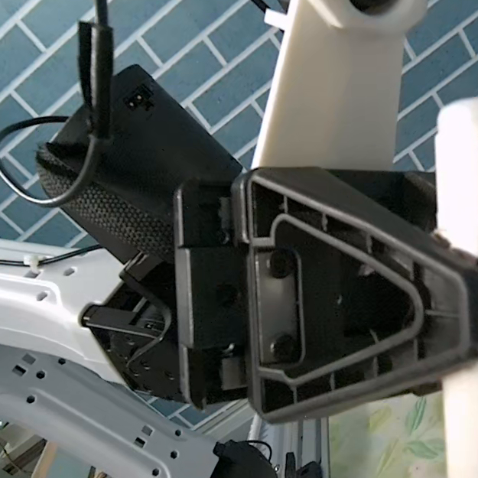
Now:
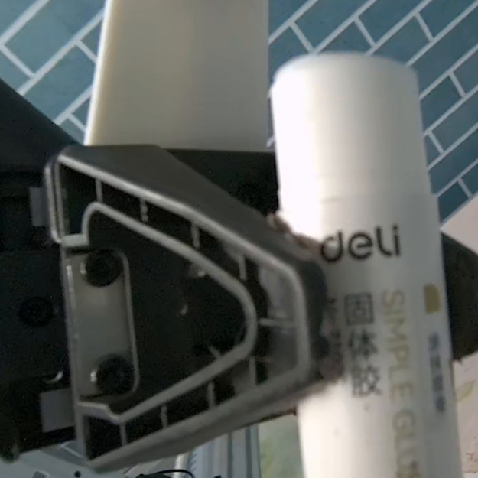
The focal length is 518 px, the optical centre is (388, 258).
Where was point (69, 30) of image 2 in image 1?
[198, 27]
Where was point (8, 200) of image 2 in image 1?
moved
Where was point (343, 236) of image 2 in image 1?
moved
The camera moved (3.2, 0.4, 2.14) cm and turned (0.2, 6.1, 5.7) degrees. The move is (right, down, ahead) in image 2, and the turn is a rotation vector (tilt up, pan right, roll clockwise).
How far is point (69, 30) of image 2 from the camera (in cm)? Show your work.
In image 1: (198, 27)
Lens distortion: small, but non-square pixels can throw off triangulation
Estimated depth ~ 54.2 cm
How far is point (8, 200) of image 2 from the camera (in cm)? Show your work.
In image 1: it moved, so can't triangulate
Estimated depth ~ 12.1 cm
